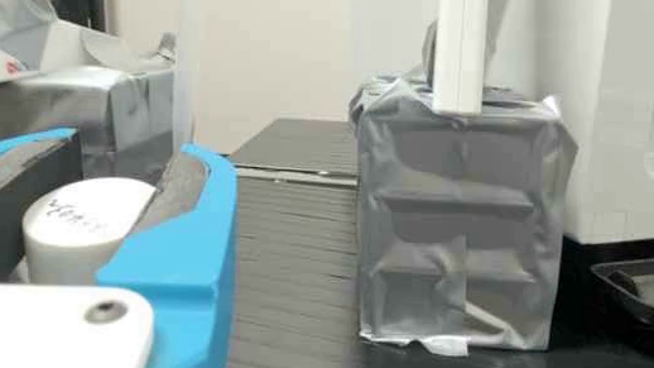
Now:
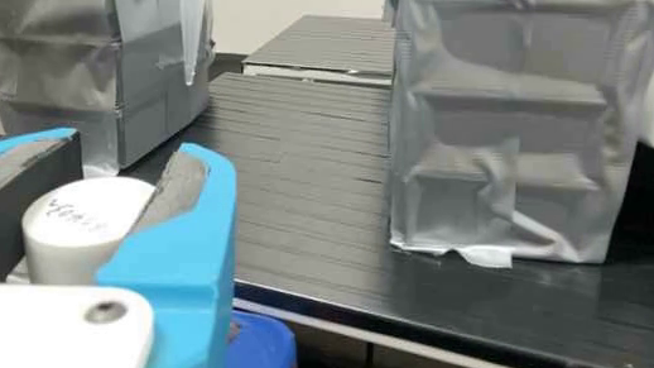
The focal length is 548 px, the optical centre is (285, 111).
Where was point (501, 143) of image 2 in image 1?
[451, 241]
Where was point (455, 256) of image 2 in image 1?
[418, 346]
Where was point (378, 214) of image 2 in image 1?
[348, 308]
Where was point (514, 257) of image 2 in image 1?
[470, 346]
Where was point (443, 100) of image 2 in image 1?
[400, 203]
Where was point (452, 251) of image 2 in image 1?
[415, 341]
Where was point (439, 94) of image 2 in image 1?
[396, 198]
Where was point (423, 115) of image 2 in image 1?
[384, 216]
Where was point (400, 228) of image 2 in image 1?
[369, 320]
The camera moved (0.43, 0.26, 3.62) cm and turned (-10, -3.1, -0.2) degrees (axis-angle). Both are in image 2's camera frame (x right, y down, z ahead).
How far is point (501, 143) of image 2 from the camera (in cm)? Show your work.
Same point in image 1: (451, 241)
Lens distortion: small
Without the rotation = (451, 241) rotated by (10, 3.1, 0.2) degrees = (479, 145)
Disparity in x = 479 − 501 = -22 px
Pixels from centre = 479 − 285 = 194 px
Depth = (focal length × move right − pixels from centre × move ahead) ÷ disparity = (548 × 0.43 − 194 × 3.62) ÷ (-22) = (235.64 − 702.28) ÷ (-22) = -466.64 ÷ (-22) = 21.2 cm
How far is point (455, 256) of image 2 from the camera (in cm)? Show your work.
Same point in image 1: (418, 346)
Lens distortion: small
Without the rotation = (418, 346) rotated by (10, 3.1, 0.2) degrees = (441, 243)
Disparity in x = 441 − 455 = -14 px
Pixels from centre = 441 − 285 = 156 px
Depth = (focal length × move right − pixels from centre × move ahead) ÷ disparity = (548 × 0.43 − 156 × 3.62) ÷ (-14) = (235.64 − 564.72) ÷ (-14) = -329.08 ÷ (-14) = 23.5 cm
